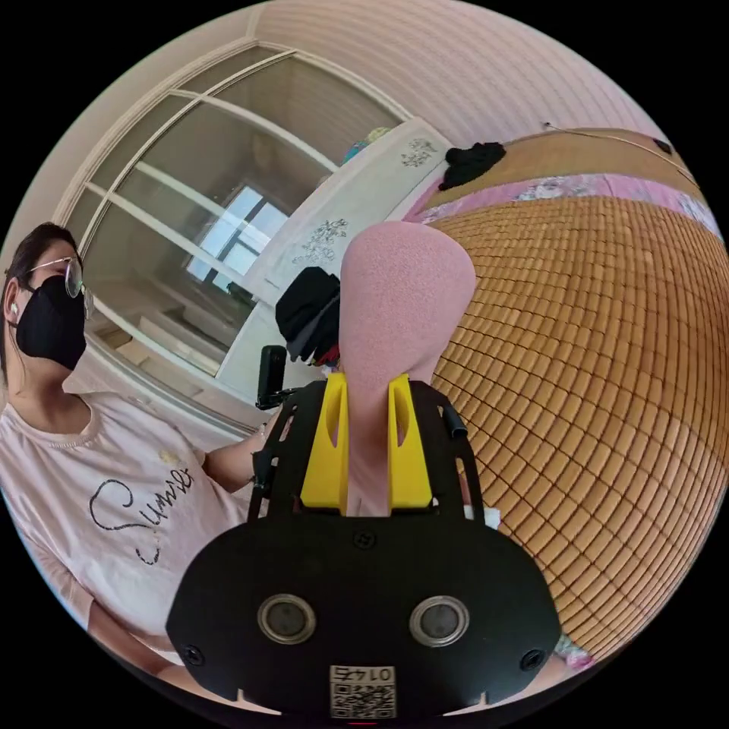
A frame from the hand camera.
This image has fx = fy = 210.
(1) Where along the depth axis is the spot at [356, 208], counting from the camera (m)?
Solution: 1.080 meters.
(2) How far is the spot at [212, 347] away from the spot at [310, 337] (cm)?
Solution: 94.9 centimeters.
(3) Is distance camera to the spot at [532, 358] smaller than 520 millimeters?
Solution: Yep.
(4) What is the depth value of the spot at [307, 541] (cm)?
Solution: 4.3 centimeters.
